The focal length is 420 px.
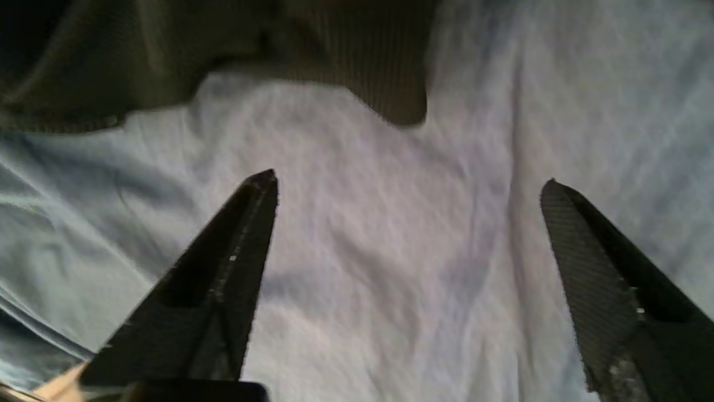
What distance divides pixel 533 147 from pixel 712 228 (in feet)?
0.20

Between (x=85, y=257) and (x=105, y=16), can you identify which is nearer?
(x=105, y=16)

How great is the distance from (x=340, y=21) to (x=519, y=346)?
0.473 ft

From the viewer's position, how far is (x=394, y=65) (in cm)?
13.4

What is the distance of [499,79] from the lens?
144mm

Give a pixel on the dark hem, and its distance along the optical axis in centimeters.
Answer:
(347, 52), 12.9 centimeters

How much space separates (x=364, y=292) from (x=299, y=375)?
7.9 cm

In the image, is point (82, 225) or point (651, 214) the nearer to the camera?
point (651, 214)

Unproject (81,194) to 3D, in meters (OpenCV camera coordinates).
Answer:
(-0.158, -0.004, 0.243)

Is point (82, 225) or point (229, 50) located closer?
point (229, 50)

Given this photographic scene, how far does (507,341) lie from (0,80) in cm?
21.6

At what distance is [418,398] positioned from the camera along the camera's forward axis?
0.21 metres

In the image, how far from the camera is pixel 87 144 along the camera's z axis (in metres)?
0.24

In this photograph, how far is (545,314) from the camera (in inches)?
6.37

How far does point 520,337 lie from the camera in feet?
0.56

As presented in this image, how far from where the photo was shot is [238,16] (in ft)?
0.46

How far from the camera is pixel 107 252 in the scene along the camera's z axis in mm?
266

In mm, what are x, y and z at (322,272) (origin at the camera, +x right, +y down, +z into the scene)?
(-17, 35, 205)
